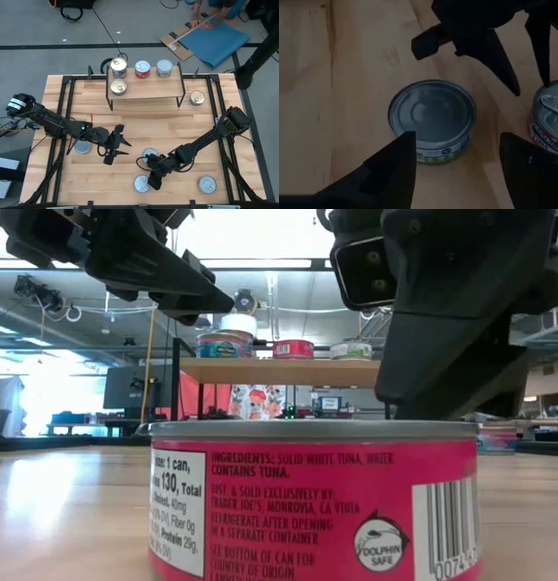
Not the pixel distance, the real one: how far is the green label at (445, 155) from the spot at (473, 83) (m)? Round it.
0.12 m
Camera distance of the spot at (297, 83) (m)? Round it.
0.35 m
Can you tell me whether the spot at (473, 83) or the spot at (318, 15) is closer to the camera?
the spot at (473, 83)
